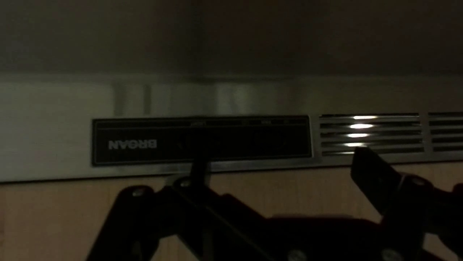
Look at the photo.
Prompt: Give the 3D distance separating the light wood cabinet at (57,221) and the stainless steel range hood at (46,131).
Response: 5.5 cm.

